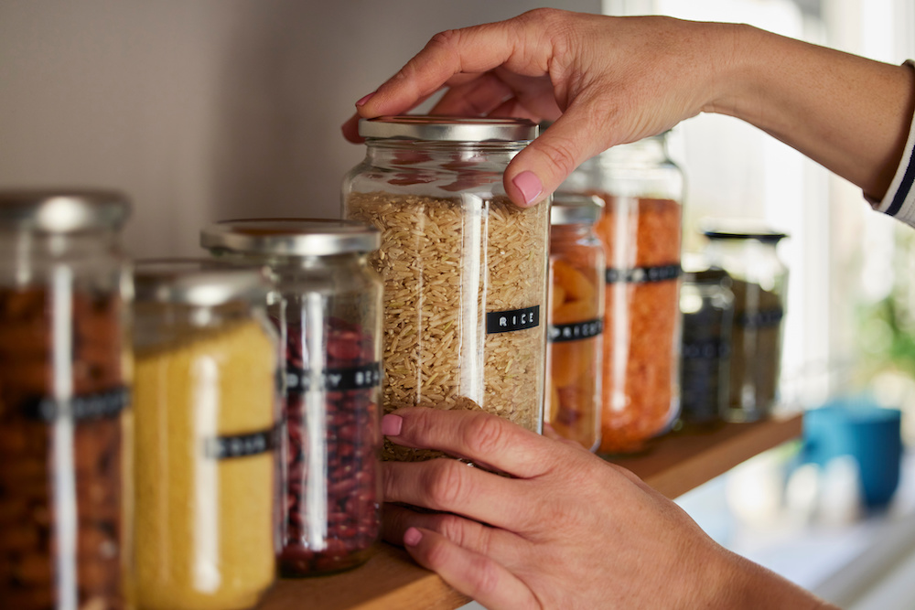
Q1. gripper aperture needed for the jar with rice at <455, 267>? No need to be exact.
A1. 7 centimeters

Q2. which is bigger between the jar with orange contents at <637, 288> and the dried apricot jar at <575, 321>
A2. The jar with orange contents

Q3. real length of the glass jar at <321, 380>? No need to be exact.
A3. 14 centimeters

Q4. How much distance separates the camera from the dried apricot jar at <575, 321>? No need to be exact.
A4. 69 centimeters

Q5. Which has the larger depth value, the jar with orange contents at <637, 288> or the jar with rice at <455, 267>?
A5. The jar with orange contents

